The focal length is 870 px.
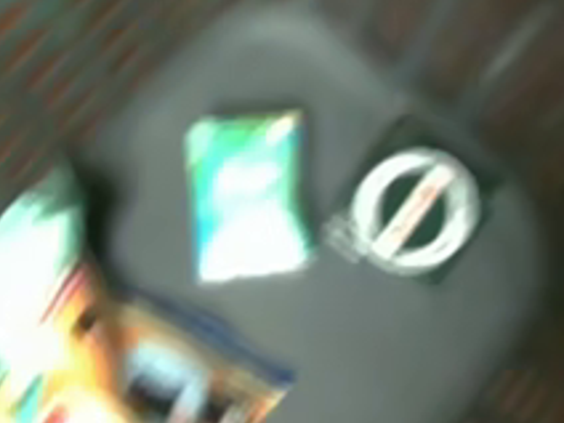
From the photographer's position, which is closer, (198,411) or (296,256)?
(198,411)

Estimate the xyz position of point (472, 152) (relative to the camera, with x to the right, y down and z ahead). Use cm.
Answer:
(10.0, -3.1, 44.9)

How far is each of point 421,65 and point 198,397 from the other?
0.637 ft

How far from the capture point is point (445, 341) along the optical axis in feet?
1.43

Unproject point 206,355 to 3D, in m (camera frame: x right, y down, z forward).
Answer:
(-0.036, 0.069, 0.425)

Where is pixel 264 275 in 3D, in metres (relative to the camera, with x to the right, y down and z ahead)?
(-0.008, 0.032, 0.441)

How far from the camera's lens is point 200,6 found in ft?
1.44

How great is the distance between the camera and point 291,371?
1.421ft

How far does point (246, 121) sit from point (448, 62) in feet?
0.36

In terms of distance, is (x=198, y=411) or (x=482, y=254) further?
(x=482, y=254)

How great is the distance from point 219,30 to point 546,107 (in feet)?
0.59

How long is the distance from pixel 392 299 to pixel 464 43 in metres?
0.13

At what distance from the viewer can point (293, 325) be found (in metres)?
0.44

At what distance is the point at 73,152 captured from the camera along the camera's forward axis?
1.424 ft

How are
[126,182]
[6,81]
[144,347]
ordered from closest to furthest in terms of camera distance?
[6,81]
[144,347]
[126,182]

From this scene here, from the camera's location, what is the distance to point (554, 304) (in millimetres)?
431

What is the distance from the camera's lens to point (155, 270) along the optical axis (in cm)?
44.2

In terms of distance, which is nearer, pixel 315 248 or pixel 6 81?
pixel 6 81

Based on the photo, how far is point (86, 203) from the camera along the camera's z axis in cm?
44.7

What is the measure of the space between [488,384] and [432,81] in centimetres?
15.4

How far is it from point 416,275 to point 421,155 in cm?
6.1

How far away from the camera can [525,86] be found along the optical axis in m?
0.38

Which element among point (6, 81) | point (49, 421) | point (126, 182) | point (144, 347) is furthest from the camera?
point (126, 182)
